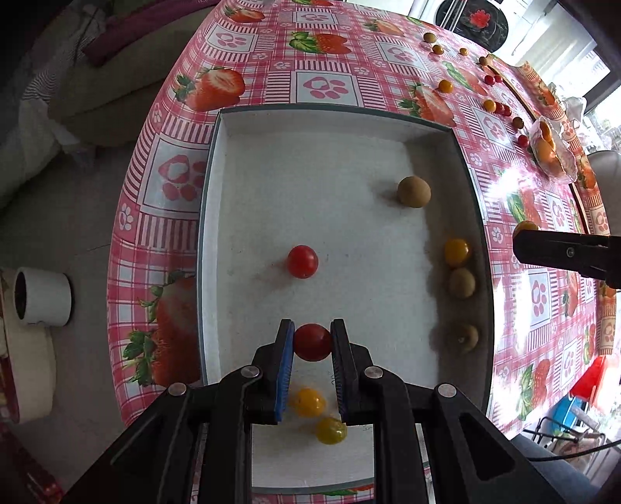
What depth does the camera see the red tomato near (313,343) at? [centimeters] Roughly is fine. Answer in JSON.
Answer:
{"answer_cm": 11}
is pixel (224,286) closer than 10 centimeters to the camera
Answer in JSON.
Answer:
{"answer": false}
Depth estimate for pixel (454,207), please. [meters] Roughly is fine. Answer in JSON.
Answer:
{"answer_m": 0.19}
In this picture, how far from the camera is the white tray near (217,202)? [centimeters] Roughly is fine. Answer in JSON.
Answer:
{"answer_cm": 17}
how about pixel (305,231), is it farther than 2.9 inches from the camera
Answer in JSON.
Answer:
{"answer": true}
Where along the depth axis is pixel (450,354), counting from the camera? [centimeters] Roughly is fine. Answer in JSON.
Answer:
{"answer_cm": 17}
